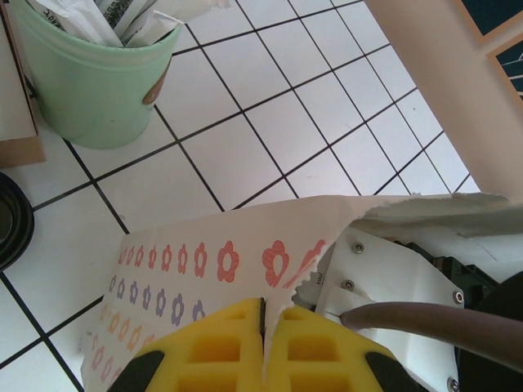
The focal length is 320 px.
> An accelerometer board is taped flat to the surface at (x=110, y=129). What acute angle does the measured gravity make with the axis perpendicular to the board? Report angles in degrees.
89°
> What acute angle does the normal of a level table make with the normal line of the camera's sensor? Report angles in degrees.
32°
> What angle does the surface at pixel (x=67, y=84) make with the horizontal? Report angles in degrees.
88°
